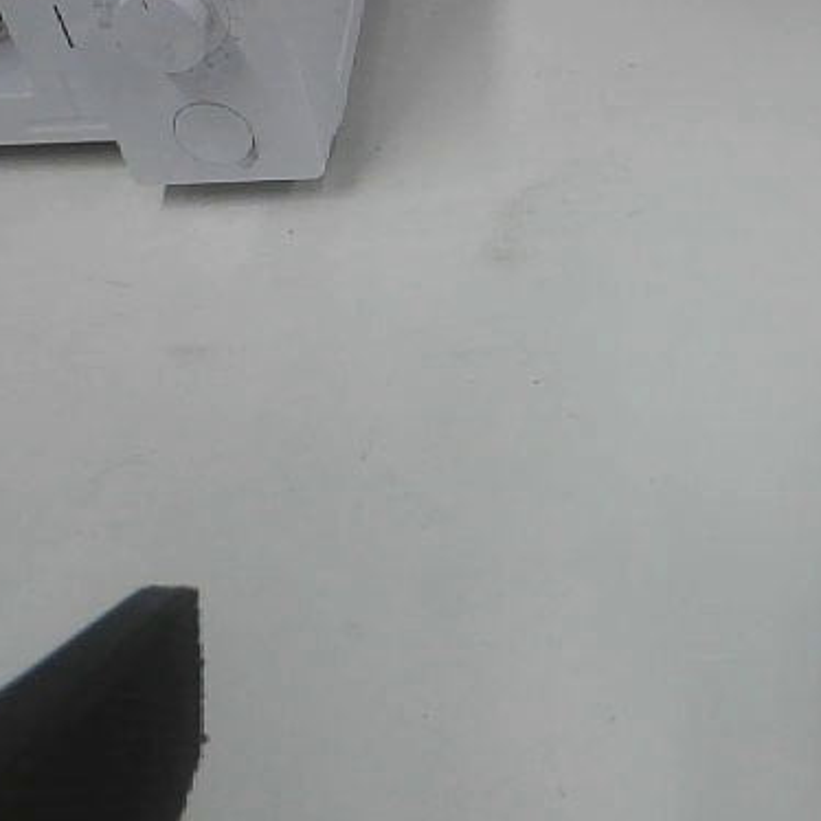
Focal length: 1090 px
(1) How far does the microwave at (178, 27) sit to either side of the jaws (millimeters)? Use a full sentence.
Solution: The lateral shift required before the jaws line up with the microwave at (178, 27) is 131 mm to the left.
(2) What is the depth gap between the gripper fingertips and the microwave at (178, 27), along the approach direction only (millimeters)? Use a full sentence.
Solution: Ignoring sideways offset, the microwave at (178, 27) is ahead of the fingertips along the gripper's axis by 363 mm.
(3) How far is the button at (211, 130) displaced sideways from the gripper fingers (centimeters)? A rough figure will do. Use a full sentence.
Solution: The side-to-side move that centers the gripper on the button at (211, 130) is 13 cm to the left.
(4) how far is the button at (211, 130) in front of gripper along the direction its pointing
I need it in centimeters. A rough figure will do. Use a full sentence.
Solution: Ignoring sideways offset, the button at (211, 130) is ahead of the fingertips along the gripper's axis by 41 cm.
